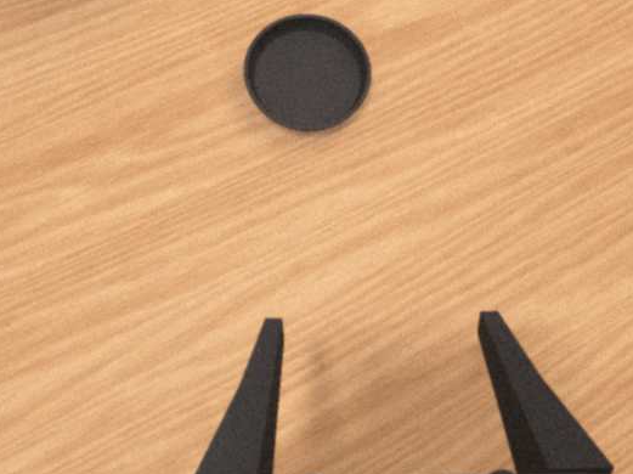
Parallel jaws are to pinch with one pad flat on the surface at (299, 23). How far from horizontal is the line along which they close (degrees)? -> ~22 degrees
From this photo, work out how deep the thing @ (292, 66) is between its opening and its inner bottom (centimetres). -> ~0.7 centimetres
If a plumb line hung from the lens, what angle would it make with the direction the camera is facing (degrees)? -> ~12 degrees
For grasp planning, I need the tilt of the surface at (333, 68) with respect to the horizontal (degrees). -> ~0 degrees
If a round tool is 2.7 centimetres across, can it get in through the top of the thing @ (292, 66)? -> yes
